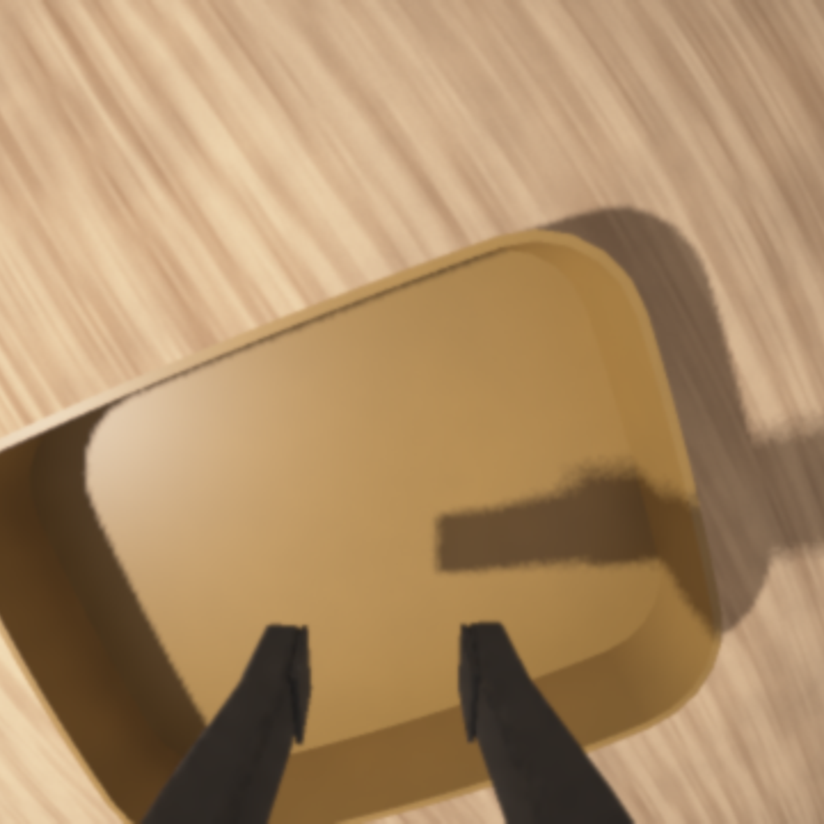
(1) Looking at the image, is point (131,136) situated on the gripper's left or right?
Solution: left
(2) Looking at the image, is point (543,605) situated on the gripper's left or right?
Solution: right
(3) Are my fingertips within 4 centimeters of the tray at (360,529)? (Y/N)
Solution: N
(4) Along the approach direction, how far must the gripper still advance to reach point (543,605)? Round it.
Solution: around 0.06 meters
